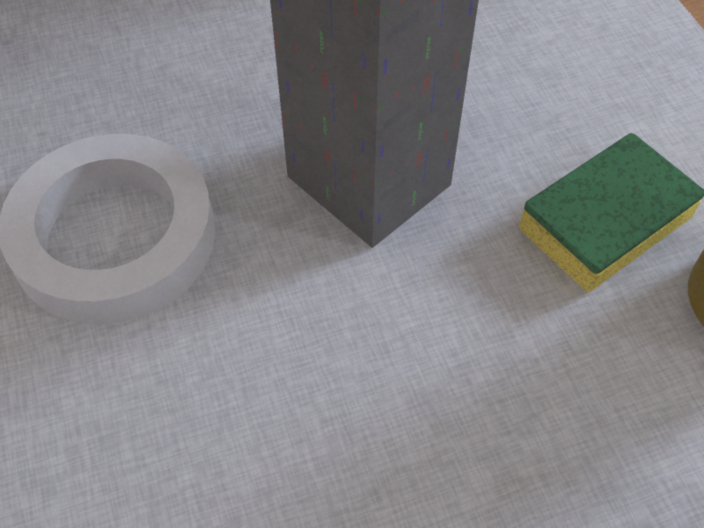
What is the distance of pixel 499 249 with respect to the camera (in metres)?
0.50

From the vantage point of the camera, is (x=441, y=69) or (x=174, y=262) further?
(x=174, y=262)

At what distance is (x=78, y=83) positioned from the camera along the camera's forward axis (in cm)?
56.8

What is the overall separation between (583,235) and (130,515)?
0.889 feet

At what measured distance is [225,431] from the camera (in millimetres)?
436

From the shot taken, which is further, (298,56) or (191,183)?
(191,183)

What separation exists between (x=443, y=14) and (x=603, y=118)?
0.653 feet

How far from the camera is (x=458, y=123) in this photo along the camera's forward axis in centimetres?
47.4

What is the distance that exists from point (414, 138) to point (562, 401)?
15.3 centimetres

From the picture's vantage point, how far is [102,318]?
0.46 metres

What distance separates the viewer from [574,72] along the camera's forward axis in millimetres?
573

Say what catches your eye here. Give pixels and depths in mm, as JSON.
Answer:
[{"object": "sponge", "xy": [610, 210], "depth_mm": 480}]

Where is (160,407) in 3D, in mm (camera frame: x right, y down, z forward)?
(-97, 72, 443)

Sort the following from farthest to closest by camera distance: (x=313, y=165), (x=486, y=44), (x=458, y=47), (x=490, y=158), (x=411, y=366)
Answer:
1. (x=486, y=44)
2. (x=490, y=158)
3. (x=313, y=165)
4. (x=411, y=366)
5. (x=458, y=47)

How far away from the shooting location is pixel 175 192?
488 millimetres

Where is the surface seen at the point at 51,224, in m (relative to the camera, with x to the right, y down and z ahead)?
(-0.173, -0.023, 0.504)

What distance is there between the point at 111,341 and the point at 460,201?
21.2 centimetres

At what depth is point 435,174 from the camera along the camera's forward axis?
494 millimetres
